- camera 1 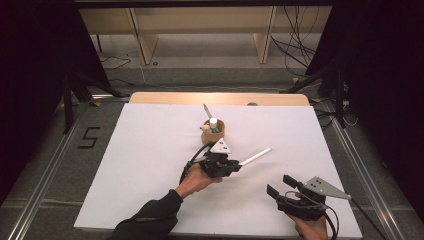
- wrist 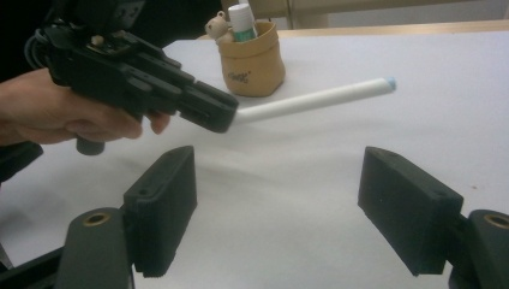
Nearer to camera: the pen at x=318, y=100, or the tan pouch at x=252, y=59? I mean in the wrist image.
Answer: The pen.
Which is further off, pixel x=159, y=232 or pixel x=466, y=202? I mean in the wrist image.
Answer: Pixel x=466, y=202.
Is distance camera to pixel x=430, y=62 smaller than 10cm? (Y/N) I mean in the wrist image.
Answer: N.
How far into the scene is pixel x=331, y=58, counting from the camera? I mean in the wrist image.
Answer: 39.3cm.
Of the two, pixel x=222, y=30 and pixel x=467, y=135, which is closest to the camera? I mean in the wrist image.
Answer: Pixel x=467, y=135.
